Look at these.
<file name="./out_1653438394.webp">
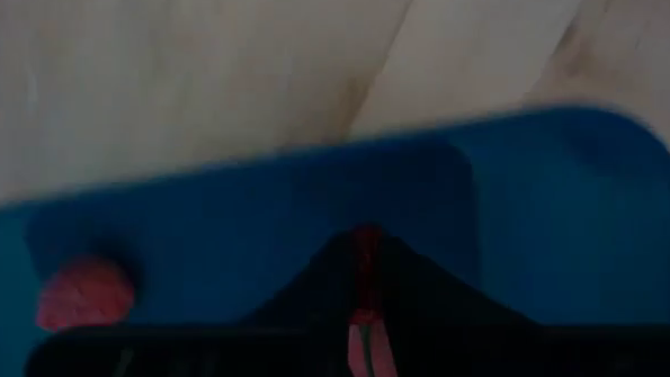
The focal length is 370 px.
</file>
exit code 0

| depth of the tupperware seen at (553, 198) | 12.7 centimetres |
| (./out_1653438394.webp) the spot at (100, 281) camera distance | 12.2 centimetres |
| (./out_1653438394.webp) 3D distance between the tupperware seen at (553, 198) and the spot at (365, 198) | 6.6 centimetres |
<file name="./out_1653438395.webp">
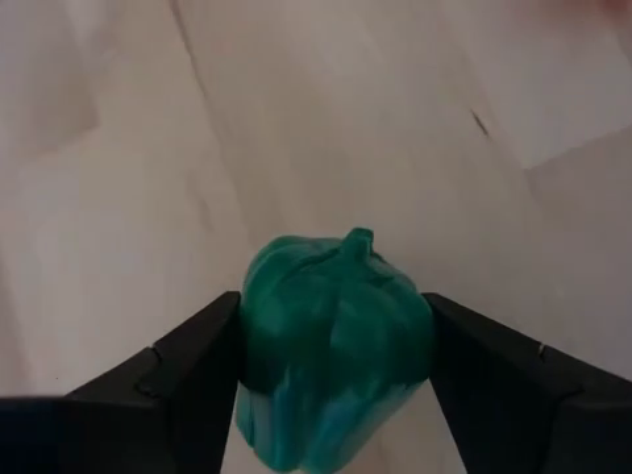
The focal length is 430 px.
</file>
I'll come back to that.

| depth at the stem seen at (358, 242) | 9.9 centimetres |
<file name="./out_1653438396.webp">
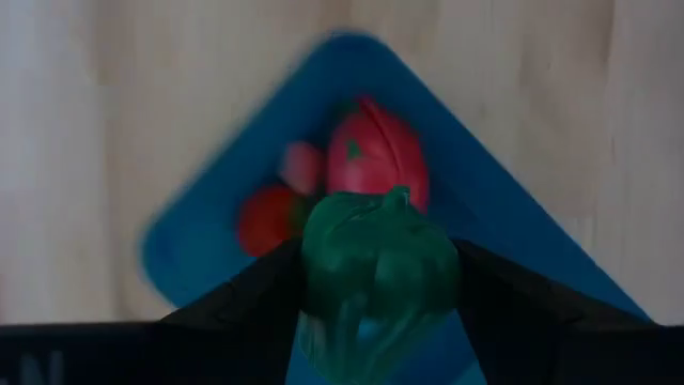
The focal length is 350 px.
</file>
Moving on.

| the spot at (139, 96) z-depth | 19.3 centimetres |
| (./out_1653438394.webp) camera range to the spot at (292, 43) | 11.7 centimetres |
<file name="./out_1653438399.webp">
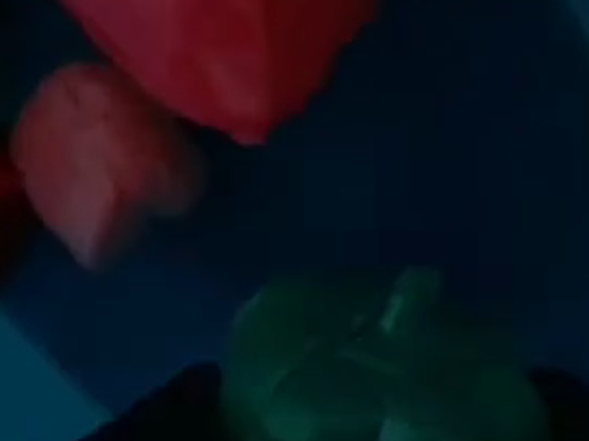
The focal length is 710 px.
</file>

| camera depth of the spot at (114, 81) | 9.8 centimetres |
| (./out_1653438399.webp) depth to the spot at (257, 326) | 9.6 centimetres |
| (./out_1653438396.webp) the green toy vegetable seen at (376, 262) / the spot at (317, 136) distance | 11.9 centimetres |
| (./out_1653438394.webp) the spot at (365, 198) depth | 12.5 centimetres |
